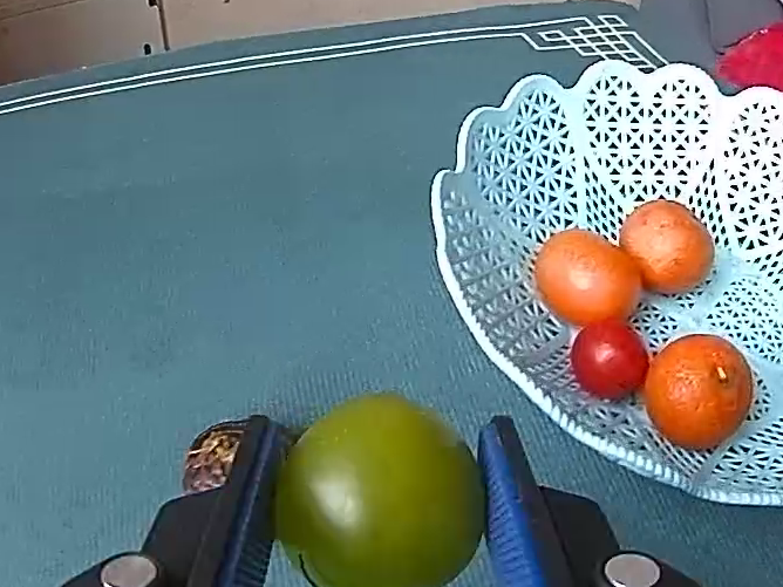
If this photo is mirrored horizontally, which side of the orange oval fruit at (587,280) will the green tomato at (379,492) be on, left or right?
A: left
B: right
B
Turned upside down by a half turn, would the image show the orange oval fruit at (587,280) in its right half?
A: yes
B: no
B
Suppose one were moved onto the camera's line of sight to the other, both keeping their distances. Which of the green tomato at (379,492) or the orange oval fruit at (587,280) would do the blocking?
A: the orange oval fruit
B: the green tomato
B
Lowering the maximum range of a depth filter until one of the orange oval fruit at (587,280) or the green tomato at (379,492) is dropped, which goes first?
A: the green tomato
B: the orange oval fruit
B
